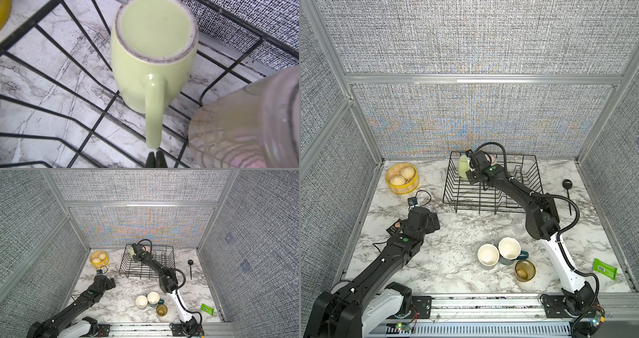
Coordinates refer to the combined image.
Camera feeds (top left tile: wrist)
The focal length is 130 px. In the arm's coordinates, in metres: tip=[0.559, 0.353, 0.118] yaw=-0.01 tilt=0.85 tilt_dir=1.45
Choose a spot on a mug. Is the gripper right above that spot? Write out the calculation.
Mug: pixel (151, 33)
Where the gripper would land: (147, 151)
Offset right in the image ~ -0.009 m, ignoring height (the point only appears right of the landing spot because of the viewpoint)
Offset up in the image ~ 0.071 m
Image right, in the arm's axes = (cos(yaw), sin(yaw)) = (cos(-0.01), sin(-0.01)) = (1.000, -0.010)
Image up, in the arm's axes = (-sin(yaw), cos(yaw)) = (0.010, 1.000)
Move = offset right * image right + offset up * image up = -0.009 * (1.000, -0.010) + 0.071 * (0.010, 1.000) = (-0.008, 0.071) m
Goal = tip + move = (0.559, 0.353) + (-0.008, 0.071) = (0.551, 0.424) m
Distance to move = sqrt((-0.008)**2 + 0.071**2) = 0.071 m
Lined up (within 0.02 m)? 0.071 >= 0.02, so no
